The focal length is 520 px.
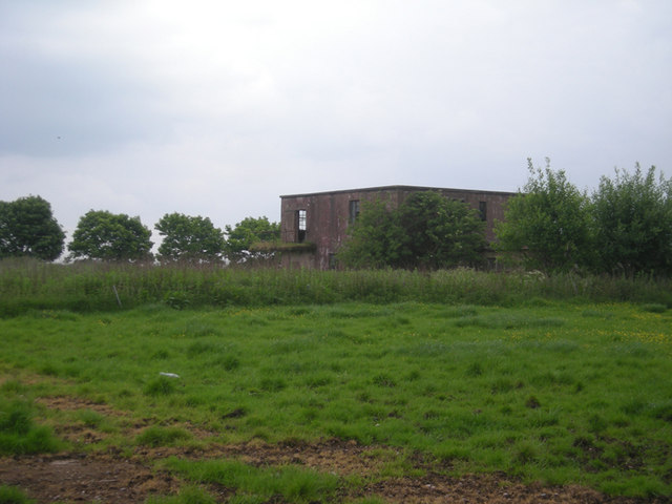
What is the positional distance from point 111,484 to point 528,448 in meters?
4.35

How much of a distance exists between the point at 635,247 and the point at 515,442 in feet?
74.0

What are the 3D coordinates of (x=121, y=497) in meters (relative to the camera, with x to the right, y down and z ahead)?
(-1.94, 2.22, 4.70)

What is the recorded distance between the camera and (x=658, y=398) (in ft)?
23.6

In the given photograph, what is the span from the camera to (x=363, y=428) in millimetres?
6492

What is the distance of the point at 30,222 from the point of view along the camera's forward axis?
1961 inches

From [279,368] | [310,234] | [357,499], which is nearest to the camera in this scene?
[357,499]

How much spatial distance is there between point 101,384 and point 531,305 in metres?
15.0

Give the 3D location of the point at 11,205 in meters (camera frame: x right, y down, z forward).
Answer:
(-30.77, -4.42, 49.28)

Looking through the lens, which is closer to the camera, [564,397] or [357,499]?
[357,499]

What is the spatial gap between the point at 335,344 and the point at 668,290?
17518mm

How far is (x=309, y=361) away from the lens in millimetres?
9461

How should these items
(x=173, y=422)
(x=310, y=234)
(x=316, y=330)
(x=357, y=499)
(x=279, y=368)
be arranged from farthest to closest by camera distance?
(x=310, y=234)
(x=316, y=330)
(x=279, y=368)
(x=173, y=422)
(x=357, y=499)

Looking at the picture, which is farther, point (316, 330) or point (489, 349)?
point (316, 330)

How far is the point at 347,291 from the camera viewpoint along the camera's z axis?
64.2 ft

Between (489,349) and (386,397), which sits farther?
(489,349)

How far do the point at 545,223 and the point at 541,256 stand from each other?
2089 millimetres

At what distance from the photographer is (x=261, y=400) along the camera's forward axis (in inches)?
296

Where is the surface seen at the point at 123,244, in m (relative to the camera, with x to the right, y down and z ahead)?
(-23.68, -0.88, 57.97)

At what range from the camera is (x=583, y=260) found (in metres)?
25.4

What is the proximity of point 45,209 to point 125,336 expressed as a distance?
45680 millimetres

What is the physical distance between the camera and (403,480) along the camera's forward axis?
17.0 feet

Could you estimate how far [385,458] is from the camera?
5.69 m
